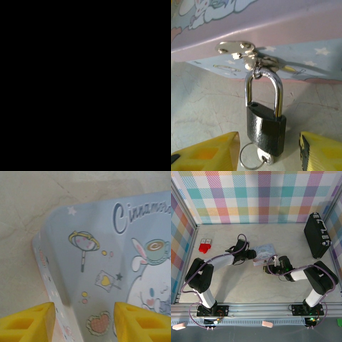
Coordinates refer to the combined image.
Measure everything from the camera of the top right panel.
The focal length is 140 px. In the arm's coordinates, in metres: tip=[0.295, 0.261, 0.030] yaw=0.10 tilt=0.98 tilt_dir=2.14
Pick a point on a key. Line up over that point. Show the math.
Key: pixel (265, 157)
Where the gripper would land: (269, 138)
Offset right in the image ≈ -0.016 m
Offset up in the image ≈ -0.015 m
Image right, in the arm's axes = (cos(yaw), sin(yaw)) = (cos(0.10), sin(0.10)) = (0.995, 0.100)
Image up, in the arm's axes = (-sin(yaw), cos(yaw)) = (-0.100, 0.995)
Move = offset right · image right + offset up · image up = -0.016 · (0.995, 0.100) + (-0.015) · (-0.100, 0.995) = (-0.014, -0.017) m
New position = tip + move = (0.295, 0.261) + (-0.014, -0.017) = (0.281, 0.244) m
Distance to move = √((-0.014)² + (-0.017)²) = 0.022 m
Lined up before moving (within 0.02 m)? 0.022 ≥ 0.02, so no
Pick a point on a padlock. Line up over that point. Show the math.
Padlock: pixel (265, 130)
Where the gripper would land: (269, 138)
Offset right in the image ≈ 0.002 m
Offset up in the image ≈ 0.005 m
Image right, in the arm's axes = (cos(yaw), sin(yaw)) = (cos(0.10), sin(0.10)) = (0.995, 0.100)
Image up, in the arm's axes = (-sin(yaw), cos(yaw)) = (-0.100, 0.995)
Move = offset right · image right + offset up · image up = 0.002 · (0.995, 0.100) + 0.005 · (-0.100, 0.995) = (0.001, 0.005) m
New position = tip + move = (0.295, 0.261) + (0.001, 0.005) = (0.296, 0.266) m
Distance to move = √(0.001² + 0.005²) = 0.005 m
Lined up before moving (within 0.02 m)? 0.005 < 0.02, so yes
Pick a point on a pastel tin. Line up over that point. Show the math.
Pastel tin: pixel (272, 21)
Where the gripper would land: (269, 138)
Offset right in the image ≈ 0.035 m
Offset up in the image ≈ 0.039 m
Image right, in the arm's axes = (cos(yaw), sin(yaw)) = (cos(0.10), sin(0.10)) = (0.995, 0.100)
Image up, in the arm's axes = (-sin(yaw), cos(yaw)) = (-0.100, 0.995)
Move = offset right · image right + offset up · image up = 0.035 · (0.995, 0.100) + 0.039 · (-0.100, 0.995) = (0.031, 0.042) m
New position = tip + move = (0.295, 0.261) + (0.031, 0.042) = (0.326, 0.303) m
Distance to move = √(0.031² + 0.042²) = 0.052 m
Lined up before moving (within 0.02 m)? 0.052 ≥ 0.02, so no
